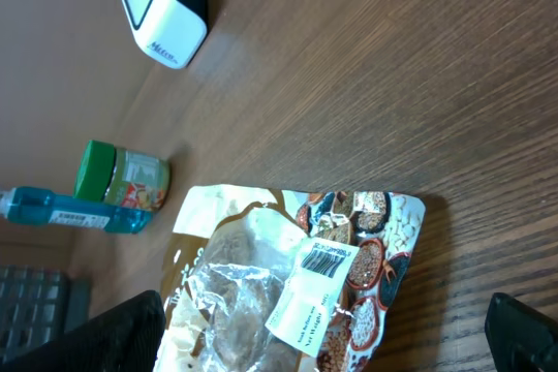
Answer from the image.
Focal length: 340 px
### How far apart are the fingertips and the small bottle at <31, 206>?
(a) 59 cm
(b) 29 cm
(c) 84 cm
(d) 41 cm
(d)

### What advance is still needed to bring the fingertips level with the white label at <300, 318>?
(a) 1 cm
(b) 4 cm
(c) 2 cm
(b)

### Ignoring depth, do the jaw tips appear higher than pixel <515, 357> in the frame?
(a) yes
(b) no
(a)

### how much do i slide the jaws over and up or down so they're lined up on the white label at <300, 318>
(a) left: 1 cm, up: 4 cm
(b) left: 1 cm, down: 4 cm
(b)

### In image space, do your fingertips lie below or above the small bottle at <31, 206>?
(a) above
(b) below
(b)

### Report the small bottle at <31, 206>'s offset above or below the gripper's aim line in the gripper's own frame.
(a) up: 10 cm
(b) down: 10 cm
(b)

